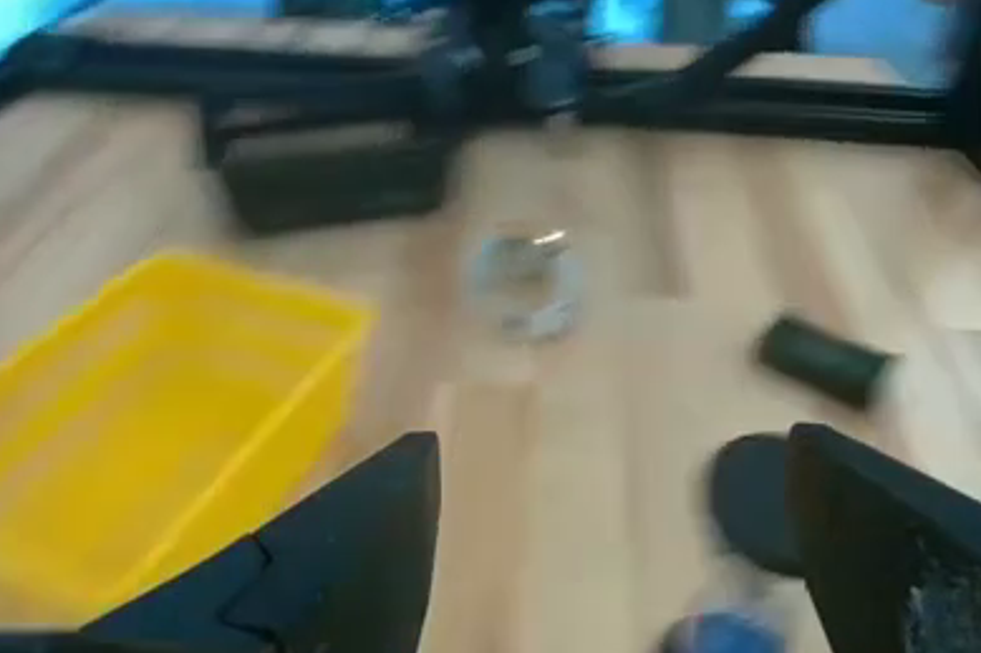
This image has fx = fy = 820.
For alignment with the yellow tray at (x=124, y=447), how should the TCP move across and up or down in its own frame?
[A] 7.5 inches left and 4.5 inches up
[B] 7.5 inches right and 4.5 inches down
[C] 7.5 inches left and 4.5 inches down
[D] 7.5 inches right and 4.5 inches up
C
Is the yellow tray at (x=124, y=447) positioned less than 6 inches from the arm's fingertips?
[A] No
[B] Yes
A
